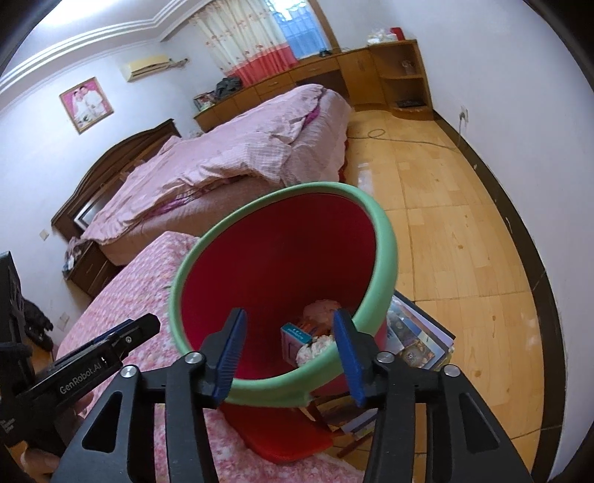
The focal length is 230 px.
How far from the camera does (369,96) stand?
6.863 ft

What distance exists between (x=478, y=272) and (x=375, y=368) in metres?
0.85

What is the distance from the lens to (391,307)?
0.39 metres

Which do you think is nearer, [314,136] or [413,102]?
[314,136]

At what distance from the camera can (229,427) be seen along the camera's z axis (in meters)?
0.15

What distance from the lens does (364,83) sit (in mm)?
1986

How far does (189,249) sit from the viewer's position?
1.470 ft

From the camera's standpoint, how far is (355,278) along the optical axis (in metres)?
0.34

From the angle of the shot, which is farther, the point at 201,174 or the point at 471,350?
the point at 201,174

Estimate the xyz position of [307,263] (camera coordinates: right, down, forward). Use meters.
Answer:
(0.024, 0.015, 0.355)

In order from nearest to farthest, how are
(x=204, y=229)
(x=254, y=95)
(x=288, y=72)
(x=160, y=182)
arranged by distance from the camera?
(x=204, y=229) < (x=160, y=182) < (x=288, y=72) < (x=254, y=95)

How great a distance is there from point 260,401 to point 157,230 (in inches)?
42.91

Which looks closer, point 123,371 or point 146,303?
point 123,371

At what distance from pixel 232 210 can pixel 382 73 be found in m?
2.16

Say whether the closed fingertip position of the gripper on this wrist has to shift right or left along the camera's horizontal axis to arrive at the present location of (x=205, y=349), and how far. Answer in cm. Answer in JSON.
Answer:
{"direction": "left", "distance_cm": 3.6}

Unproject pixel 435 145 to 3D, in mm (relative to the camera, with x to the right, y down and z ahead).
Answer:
(1029, -781, 1276)

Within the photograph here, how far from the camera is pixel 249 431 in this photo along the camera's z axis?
175 millimetres

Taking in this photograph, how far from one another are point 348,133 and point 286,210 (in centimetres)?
200.8

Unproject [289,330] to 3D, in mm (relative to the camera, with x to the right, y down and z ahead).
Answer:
(-3, 117, 339)

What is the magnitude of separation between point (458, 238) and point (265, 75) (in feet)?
10.05

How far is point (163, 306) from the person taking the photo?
0.26 m

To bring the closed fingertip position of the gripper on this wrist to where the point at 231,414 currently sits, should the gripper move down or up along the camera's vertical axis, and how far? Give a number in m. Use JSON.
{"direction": "down", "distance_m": 0.118}

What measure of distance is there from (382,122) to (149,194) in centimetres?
211.6

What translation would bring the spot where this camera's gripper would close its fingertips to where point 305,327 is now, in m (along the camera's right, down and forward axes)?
(0.023, 0.091, 0.253)

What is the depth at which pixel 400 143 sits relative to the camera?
1455 mm

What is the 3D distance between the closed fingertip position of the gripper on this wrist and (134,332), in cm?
11.8

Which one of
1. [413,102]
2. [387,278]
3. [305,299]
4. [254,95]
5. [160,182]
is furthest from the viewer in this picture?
[254,95]
